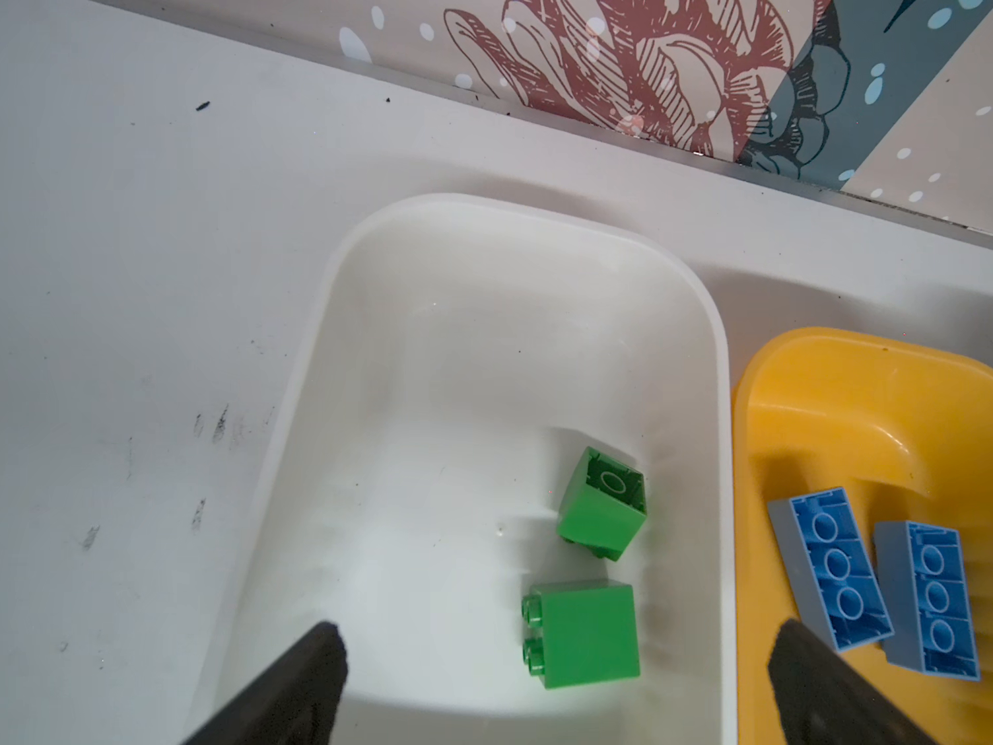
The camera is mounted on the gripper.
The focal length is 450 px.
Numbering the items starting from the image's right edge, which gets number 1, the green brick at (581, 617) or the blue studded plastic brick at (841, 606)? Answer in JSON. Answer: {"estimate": "the blue studded plastic brick"}
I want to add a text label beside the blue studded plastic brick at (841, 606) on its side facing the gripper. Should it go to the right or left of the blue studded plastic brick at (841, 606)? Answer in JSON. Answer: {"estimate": "left"}
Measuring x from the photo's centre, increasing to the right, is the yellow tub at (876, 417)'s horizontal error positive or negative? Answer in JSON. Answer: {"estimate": "positive"}
